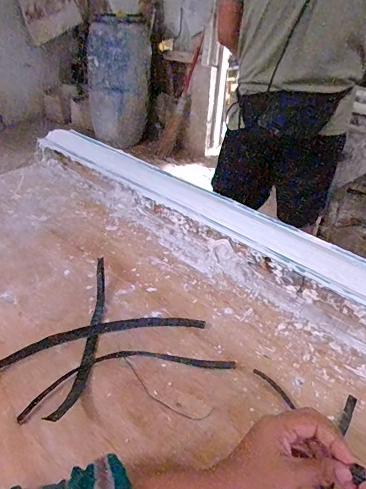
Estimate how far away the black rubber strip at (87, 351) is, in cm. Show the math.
Edges: (103, 258), (48, 420)
Physical size ≈ 23.2 cm
Apparent size = sqrt((103 - 48)^2 + (420 - 258)^2) = 171 px
Focal length ≈ 380 px
Depth = focal length * physical size / apparent size = 380 * 23.2 / 171 = 51.6 cm
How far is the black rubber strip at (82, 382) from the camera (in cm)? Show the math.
Edges: (18, 423), (228, 362)
Physical size ≈ 28.0 cm
Apparent size = sqrt((228 - 18)^2 + (423 - 362)^2) = 219 px
Depth = focal length * physical size / apparent size = 380 * 28.0 / 219 = 48.6 cm
